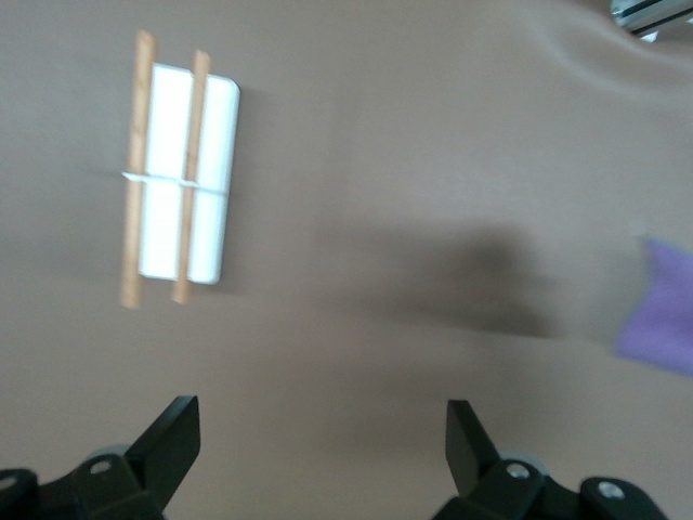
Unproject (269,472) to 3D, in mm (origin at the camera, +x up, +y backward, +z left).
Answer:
(-295, -591, 114)

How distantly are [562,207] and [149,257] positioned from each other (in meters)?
0.557

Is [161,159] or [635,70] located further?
[635,70]

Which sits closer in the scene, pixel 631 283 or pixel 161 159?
pixel 161 159

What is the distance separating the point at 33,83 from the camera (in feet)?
1.480

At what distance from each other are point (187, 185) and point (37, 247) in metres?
0.225

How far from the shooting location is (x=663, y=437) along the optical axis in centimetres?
71.1

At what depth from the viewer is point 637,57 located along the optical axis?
577 mm

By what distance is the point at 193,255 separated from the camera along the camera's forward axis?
0.508 m

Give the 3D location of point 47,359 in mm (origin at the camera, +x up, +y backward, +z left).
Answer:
(-115, -506, 369)

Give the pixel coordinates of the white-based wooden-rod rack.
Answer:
(178, 173)

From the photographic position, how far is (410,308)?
0.583 meters

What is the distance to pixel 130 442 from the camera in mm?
545

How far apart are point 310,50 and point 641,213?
1.741 ft

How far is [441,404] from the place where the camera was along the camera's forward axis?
2.036 ft

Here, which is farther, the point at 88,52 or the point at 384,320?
the point at 384,320

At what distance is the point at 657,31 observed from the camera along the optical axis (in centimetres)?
57.0

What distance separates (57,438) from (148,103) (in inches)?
17.35
